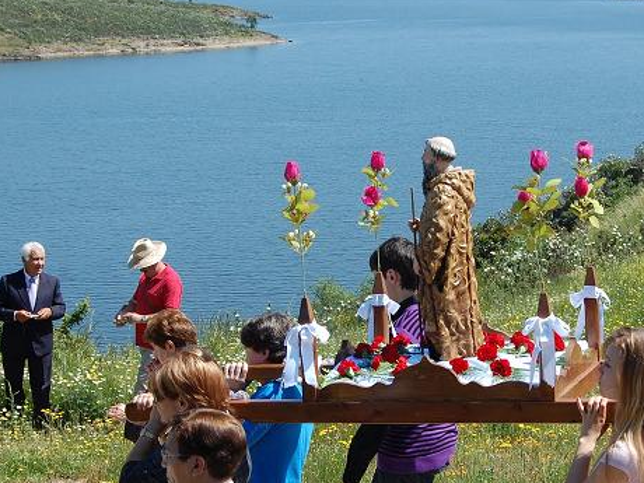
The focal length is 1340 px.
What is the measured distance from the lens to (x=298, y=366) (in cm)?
572

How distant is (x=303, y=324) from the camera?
5749 millimetres

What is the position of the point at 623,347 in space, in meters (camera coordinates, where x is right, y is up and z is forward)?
(1.03, -0.36, 4.53)

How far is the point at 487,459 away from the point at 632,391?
19.2ft

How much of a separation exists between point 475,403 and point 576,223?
26290 mm

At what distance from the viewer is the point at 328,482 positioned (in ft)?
30.2

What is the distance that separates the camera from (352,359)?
19.9 feet

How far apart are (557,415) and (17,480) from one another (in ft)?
20.9

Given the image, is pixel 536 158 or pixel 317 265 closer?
pixel 536 158

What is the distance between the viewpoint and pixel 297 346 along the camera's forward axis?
5716mm

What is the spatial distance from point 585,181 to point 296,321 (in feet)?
5.39

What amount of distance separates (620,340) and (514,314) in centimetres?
1302

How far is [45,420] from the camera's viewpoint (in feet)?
43.8

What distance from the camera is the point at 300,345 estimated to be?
5.70 m

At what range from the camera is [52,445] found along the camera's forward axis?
1170 centimetres

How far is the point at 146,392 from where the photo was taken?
5917 mm

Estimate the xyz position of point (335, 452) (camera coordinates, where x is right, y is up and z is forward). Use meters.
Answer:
(0.10, -1.60, 10.14)

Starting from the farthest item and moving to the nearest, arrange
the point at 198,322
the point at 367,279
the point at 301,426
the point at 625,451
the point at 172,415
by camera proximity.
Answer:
the point at 367,279 > the point at 198,322 > the point at 301,426 > the point at 172,415 > the point at 625,451

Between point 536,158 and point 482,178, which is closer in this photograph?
point 536,158

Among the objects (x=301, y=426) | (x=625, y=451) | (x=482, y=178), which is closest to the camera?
(x=625, y=451)

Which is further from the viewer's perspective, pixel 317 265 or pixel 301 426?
pixel 317 265

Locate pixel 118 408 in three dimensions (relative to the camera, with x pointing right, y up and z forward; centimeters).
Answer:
(-91, -75, 607)

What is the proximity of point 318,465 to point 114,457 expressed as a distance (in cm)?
221
